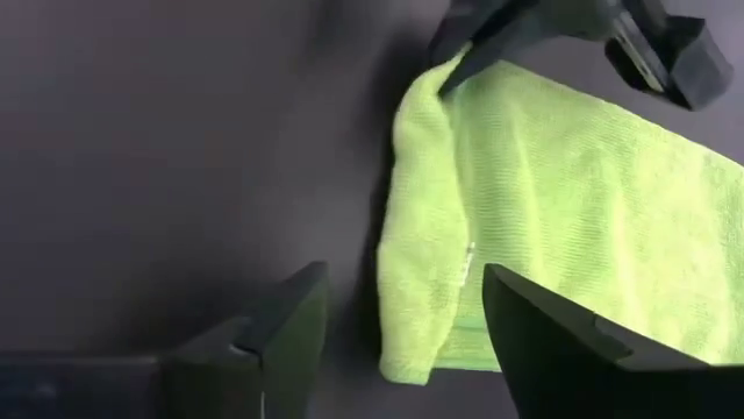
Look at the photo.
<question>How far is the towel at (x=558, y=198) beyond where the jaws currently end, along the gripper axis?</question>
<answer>8.7cm.</answer>
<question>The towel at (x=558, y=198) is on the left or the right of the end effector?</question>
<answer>Right.</answer>
